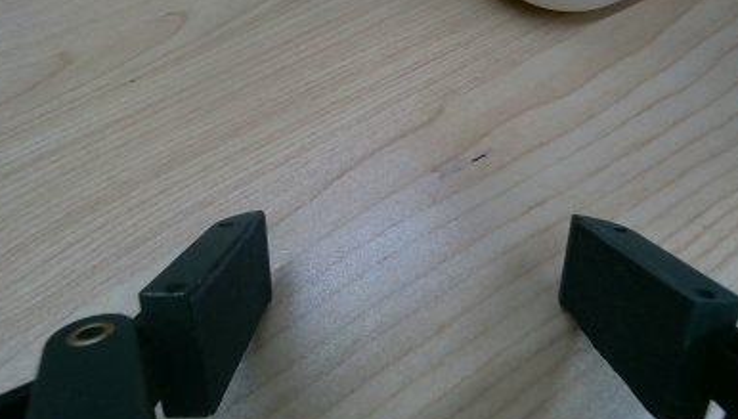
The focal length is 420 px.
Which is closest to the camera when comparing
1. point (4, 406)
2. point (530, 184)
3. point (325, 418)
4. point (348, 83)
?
point (4, 406)

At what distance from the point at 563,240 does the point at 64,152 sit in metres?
0.148

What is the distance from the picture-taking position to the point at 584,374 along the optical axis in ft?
0.308

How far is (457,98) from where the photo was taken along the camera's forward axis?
0.136 meters

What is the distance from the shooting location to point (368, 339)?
0.099 m

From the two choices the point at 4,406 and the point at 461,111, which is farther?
the point at 461,111

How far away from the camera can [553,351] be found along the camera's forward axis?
0.097m

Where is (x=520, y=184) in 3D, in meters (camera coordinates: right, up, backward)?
(0.044, 0.007, -0.120)

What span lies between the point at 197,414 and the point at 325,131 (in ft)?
0.288

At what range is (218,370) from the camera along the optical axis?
0.222 ft

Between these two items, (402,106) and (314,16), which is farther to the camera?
(314,16)

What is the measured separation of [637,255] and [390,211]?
6.2cm

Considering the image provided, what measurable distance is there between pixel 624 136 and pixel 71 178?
0.167m

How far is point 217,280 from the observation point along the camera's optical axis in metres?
0.068

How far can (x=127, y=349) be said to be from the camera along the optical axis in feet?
0.186

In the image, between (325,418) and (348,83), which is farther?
(348,83)

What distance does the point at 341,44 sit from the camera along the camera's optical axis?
0.490ft

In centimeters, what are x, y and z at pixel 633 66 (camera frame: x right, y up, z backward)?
(9.3, 5.0, -14.4)

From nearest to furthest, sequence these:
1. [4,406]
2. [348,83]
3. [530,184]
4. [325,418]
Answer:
[4,406]
[325,418]
[530,184]
[348,83]

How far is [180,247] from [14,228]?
4.7cm

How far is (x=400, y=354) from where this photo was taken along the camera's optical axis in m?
0.097

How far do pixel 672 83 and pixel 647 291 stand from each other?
0.112 meters

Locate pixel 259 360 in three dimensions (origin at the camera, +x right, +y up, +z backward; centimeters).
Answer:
(-2.6, -3.5, -9.7)
